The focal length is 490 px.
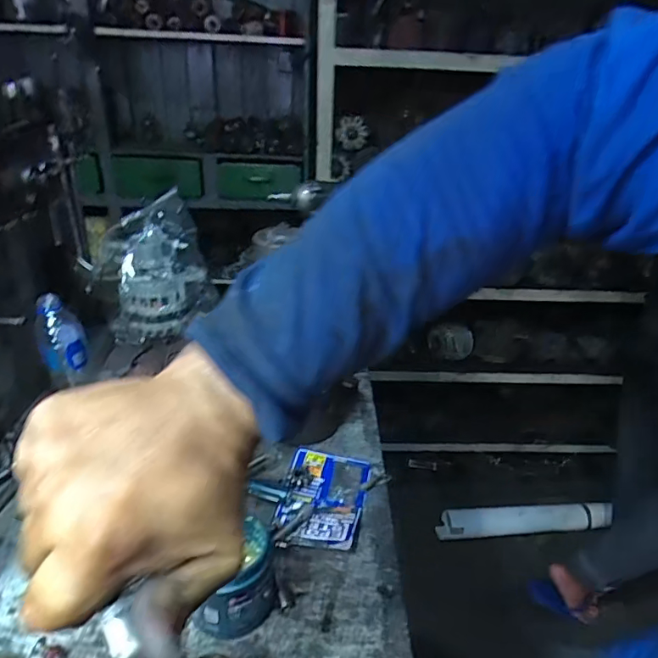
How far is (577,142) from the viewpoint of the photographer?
9.02 inches

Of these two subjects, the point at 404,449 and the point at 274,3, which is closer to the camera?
the point at 274,3

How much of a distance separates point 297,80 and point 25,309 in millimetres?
1062

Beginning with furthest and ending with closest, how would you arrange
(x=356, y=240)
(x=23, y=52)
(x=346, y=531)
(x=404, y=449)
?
(x=404, y=449) > (x=23, y=52) > (x=346, y=531) > (x=356, y=240)

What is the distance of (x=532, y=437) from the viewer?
2.198 m

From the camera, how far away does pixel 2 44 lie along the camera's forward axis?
4.687 feet

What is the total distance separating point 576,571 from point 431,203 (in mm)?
1436

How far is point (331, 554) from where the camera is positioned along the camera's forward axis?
1.980 feet

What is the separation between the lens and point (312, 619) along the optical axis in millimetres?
539

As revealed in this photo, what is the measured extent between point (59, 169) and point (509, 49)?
1127 millimetres

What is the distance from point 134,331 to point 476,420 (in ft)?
5.451

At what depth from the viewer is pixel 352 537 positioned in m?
0.616

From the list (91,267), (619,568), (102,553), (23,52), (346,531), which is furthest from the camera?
(23,52)

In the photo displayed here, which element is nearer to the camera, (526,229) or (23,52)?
(526,229)

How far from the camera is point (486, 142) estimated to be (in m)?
0.252

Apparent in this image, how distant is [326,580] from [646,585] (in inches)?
53.15

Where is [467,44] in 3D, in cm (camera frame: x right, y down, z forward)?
(33.4, -68.5, 118.5)

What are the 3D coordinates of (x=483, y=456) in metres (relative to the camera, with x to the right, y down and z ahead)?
(0.590, 0.487, 1.878)

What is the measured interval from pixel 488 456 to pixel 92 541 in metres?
1.880

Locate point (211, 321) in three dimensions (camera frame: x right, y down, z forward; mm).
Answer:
(-58, -4, 244)

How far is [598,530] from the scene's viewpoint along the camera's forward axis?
165.0 cm

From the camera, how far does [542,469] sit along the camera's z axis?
1.889 meters

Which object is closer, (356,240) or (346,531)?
(356,240)
